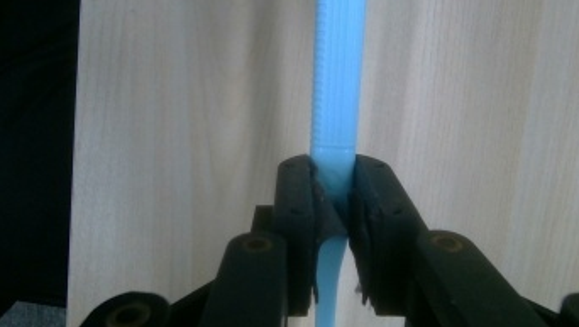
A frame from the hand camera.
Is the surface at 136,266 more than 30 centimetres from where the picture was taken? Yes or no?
No.
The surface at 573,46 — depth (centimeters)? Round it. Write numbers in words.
Fifteen centimetres.
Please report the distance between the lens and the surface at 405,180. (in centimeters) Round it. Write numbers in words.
Sixteen centimetres.
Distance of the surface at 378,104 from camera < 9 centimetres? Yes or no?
No.
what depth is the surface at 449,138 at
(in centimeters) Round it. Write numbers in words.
Sixteen centimetres.
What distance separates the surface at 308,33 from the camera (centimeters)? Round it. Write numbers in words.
Fifteen centimetres.
